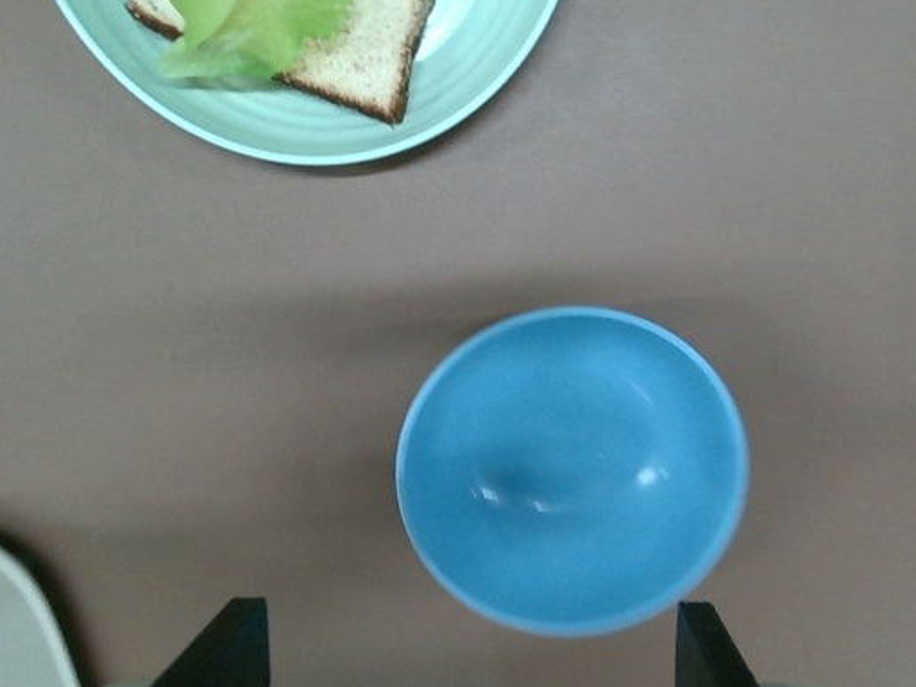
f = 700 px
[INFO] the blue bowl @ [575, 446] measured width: 13.3 centimeters
